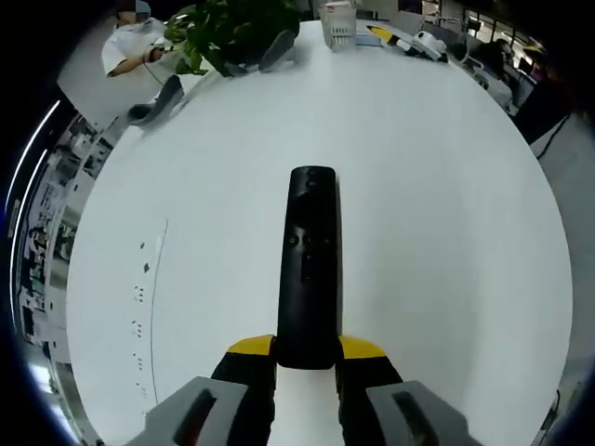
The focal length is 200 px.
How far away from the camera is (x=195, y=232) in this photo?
18.6cm

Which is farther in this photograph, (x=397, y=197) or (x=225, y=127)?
(x=225, y=127)

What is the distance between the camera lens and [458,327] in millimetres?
117

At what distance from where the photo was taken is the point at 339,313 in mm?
141

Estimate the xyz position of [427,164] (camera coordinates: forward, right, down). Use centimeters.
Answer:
(16.8, 12.5, -7.5)

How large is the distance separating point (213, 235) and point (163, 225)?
92mm

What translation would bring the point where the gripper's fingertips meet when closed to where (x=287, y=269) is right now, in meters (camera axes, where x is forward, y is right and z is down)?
(0.004, -0.010, -0.029)

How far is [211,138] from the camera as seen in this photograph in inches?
9.23

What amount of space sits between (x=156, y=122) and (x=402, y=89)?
1.735 ft

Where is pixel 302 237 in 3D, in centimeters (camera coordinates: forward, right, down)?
(13.3, -0.3, 0.0)

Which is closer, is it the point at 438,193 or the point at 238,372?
the point at 238,372

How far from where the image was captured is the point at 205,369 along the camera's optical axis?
0.14 meters

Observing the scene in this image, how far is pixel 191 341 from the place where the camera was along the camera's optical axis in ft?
0.49

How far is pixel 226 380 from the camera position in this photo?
0.200 feet

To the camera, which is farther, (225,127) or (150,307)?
(225,127)

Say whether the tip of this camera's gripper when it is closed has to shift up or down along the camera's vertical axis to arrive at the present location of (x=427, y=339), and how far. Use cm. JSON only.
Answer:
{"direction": "down", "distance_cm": 3.3}

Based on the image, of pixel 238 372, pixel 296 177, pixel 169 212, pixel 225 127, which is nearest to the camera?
pixel 238 372

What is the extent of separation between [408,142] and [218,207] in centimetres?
22.0

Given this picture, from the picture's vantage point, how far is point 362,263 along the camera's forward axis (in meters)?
0.15

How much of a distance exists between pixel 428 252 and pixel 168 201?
0.986 feet

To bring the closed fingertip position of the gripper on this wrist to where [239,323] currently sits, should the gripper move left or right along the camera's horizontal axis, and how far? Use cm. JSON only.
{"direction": "left", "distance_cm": 5.6}

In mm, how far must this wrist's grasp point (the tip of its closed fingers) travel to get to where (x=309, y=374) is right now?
60

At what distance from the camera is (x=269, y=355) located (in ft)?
0.27

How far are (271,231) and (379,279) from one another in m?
0.10

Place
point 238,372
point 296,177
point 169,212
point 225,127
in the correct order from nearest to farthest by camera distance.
point 238,372 < point 296,177 < point 169,212 < point 225,127

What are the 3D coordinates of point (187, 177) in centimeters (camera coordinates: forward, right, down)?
(21.8, -16.0, -8.0)

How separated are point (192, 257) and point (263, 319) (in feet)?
0.32
